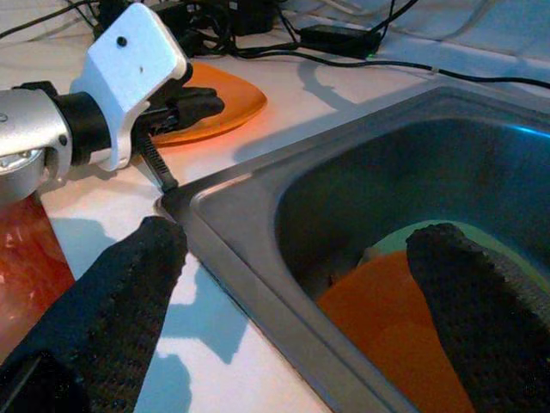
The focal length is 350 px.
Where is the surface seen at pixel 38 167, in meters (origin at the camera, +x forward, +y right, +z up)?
(0.216, -0.144, 0.023)

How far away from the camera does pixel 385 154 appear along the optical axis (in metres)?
0.364

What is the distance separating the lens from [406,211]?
423 millimetres

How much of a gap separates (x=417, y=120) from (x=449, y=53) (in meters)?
0.175

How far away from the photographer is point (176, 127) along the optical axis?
1.016 ft

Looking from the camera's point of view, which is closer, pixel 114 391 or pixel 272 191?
pixel 114 391

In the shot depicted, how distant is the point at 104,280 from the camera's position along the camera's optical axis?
68mm

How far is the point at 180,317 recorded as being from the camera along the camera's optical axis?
0.186 m

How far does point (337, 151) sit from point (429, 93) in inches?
7.41

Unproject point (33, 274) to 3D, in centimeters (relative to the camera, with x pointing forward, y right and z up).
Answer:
(41.2, -28.0, -8.4)

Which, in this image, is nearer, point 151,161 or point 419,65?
point 151,161

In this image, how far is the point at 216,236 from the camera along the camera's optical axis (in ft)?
0.767

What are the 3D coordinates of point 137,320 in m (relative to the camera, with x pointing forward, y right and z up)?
(0.073, -0.027, -0.025)

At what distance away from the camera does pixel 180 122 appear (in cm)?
30.3

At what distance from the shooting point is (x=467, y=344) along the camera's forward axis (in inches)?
3.01

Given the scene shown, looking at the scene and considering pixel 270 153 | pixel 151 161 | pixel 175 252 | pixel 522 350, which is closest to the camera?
pixel 522 350

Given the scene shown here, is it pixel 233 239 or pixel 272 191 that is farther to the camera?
pixel 272 191

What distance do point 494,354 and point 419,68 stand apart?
49.5cm

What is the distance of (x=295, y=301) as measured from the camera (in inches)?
7.56

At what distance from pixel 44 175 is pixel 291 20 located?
1.949 feet

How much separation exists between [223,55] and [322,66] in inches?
6.73

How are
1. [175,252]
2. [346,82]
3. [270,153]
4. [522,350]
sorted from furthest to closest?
[346,82]
[270,153]
[175,252]
[522,350]

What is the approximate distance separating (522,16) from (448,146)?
0.596 ft
